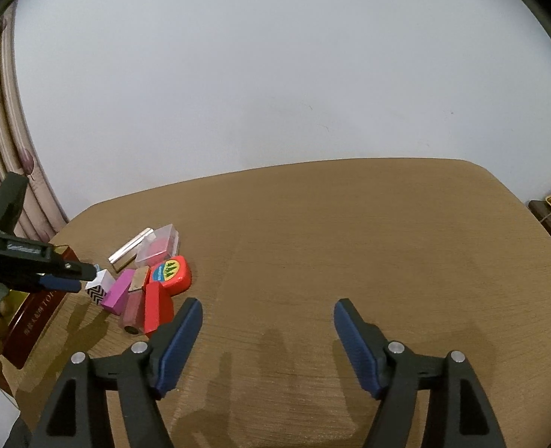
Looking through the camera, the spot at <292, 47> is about 0.299 m away.
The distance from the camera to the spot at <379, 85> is 0.304 m.
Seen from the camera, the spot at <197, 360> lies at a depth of 0.134 m.
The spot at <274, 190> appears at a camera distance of 0.332 m.
